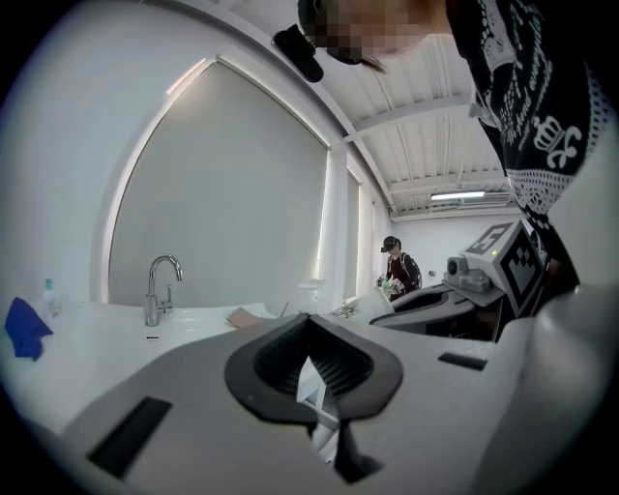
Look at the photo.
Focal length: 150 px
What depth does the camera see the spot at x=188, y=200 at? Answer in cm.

61.3cm.

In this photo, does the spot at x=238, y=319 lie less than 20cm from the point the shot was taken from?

No.

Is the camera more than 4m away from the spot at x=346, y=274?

No.

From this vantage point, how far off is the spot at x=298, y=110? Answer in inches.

46.7in.

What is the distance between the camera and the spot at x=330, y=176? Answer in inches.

63.1in.

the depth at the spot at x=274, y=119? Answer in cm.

105.7cm.

